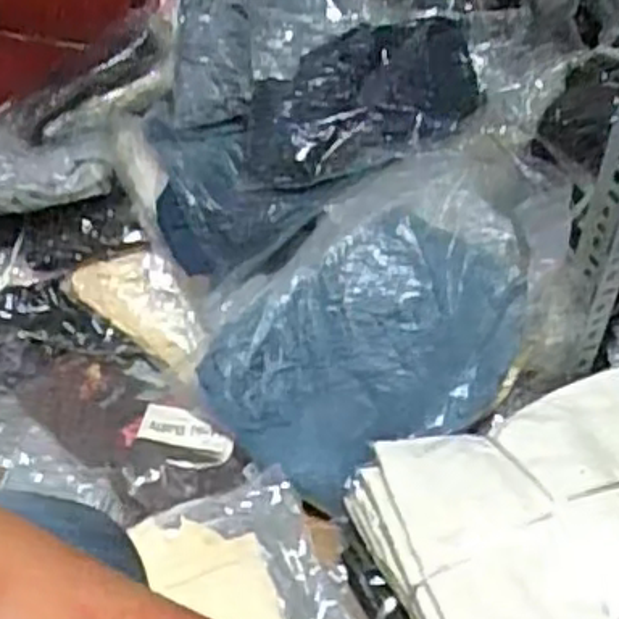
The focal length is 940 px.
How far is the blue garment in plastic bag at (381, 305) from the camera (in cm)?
86.1
